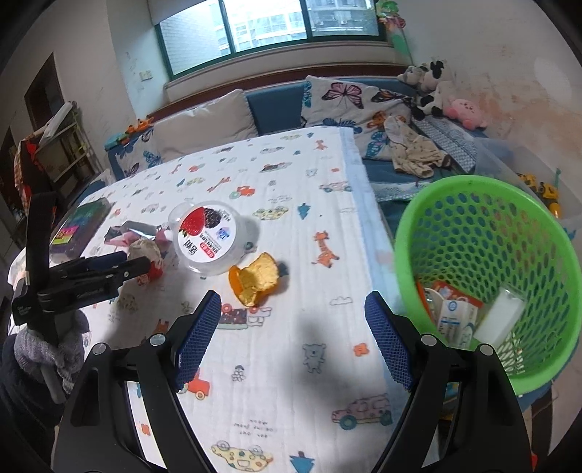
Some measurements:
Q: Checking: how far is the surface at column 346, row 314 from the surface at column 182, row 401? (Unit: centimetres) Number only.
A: 17.4
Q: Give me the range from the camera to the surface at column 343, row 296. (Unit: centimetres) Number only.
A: 20.0
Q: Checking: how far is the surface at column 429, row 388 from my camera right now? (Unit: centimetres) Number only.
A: 4.7
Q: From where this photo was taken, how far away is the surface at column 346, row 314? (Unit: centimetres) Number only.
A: 18.7
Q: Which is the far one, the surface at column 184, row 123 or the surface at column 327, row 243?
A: surface at column 184, row 123
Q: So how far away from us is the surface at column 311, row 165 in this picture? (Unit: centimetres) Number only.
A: 38.5
